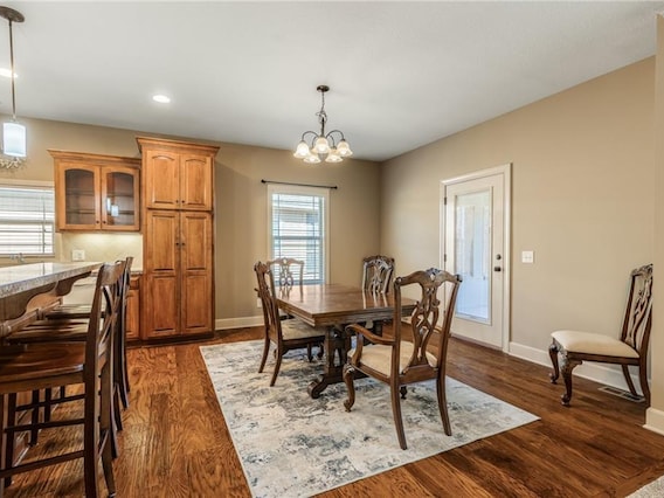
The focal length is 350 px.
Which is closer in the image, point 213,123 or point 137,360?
point 137,360

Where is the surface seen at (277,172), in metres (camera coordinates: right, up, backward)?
(-0.84, 1.17, -5.28)

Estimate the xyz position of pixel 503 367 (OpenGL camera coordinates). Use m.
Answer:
(1.68, -1.17, -3.44)

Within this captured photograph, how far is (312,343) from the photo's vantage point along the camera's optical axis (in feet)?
9.51

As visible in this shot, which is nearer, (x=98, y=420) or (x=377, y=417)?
(x=98, y=420)

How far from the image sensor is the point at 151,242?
406 cm

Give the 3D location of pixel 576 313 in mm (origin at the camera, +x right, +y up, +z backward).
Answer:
(2273, -603, -3258)

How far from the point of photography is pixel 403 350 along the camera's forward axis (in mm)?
2388

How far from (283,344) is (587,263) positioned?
2.80m

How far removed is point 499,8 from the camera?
218cm

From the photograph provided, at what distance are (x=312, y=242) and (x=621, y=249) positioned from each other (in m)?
3.84

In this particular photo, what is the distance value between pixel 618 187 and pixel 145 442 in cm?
403

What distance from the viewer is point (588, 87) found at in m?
3.17

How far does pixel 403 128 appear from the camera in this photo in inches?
172

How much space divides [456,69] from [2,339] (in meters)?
3.54

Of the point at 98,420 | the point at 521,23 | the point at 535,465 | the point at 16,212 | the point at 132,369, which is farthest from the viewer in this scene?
the point at 16,212

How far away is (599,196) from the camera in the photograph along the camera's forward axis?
3098mm

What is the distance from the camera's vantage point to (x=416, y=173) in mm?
5278

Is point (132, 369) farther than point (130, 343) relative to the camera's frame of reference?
No

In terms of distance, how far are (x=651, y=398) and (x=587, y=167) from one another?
6.37 feet

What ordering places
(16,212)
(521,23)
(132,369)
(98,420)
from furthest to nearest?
(16,212) → (132,369) → (521,23) → (98,420)

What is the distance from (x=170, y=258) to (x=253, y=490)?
3138 millimetres

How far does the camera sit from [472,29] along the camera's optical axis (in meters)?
2.39
